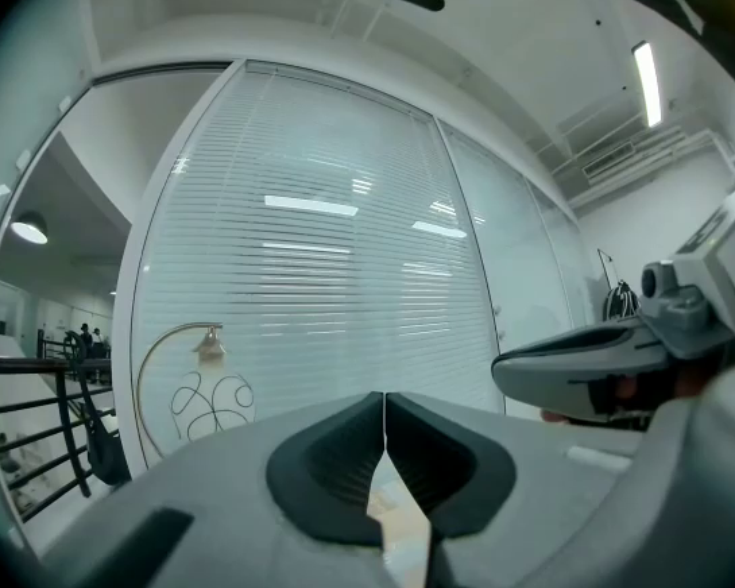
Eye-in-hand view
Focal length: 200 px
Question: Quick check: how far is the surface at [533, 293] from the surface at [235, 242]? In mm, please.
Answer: 1361 millimetres.

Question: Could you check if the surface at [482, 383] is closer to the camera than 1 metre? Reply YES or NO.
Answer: YES.

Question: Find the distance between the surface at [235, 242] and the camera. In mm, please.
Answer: 450 millimetres.

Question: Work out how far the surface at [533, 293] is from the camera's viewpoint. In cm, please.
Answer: 94.6 centimetres.

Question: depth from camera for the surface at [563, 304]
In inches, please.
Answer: 44.8 inches.

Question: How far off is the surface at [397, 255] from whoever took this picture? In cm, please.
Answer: 63.2 centimetres.

